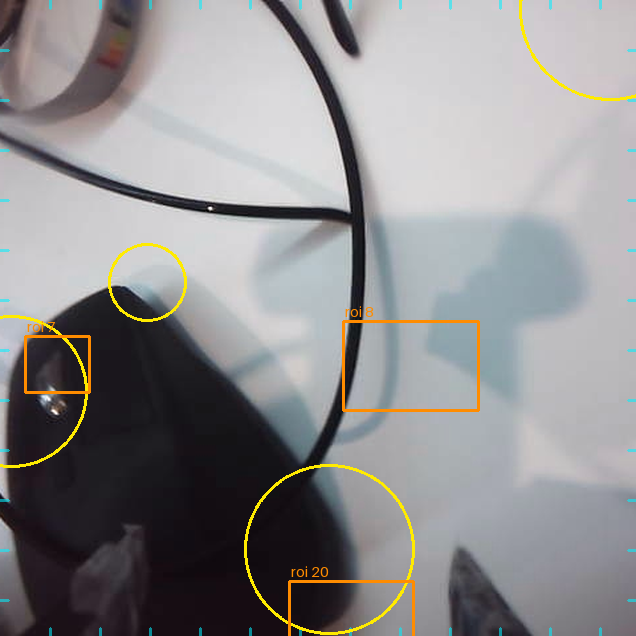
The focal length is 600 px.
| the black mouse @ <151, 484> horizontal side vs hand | left |
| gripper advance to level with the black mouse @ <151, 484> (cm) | 4.3 |
